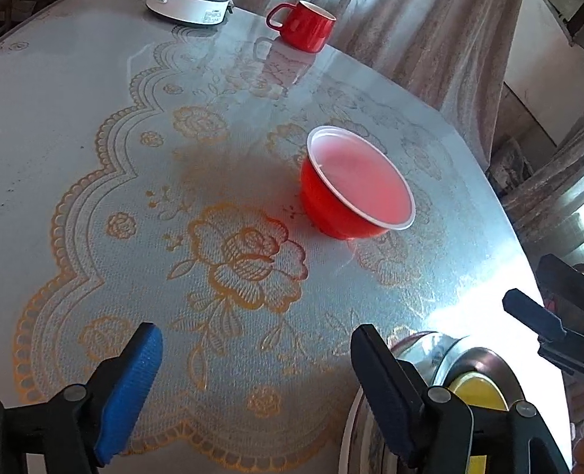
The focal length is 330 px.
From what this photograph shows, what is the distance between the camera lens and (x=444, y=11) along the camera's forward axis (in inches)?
49.69

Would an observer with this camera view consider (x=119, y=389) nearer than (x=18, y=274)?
Yes

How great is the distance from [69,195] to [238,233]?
12.5 centimetres

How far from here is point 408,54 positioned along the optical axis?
1.486 m

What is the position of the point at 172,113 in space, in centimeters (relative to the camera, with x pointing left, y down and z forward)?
(10.9, -11.7, 27.4)

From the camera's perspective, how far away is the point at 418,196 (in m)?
0.424

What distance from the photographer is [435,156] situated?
0.565m

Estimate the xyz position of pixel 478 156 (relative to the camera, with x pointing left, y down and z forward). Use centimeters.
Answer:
(-123.6, -52.1, 184.4)

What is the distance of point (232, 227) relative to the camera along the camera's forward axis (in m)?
0.235

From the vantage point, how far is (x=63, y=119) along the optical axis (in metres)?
0.208

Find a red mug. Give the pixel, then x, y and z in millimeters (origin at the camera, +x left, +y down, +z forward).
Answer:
(303, 24), at (-32, -384, 500)

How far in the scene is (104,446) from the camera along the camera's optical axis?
0.055 metres

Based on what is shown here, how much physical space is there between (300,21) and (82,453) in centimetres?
63.1

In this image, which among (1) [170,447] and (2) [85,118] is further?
(2) [85,118]

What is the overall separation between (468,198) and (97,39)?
638 millimetres

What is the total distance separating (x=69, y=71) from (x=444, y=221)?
0.497 m

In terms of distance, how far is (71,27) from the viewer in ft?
0.926

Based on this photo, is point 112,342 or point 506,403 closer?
point 112,342
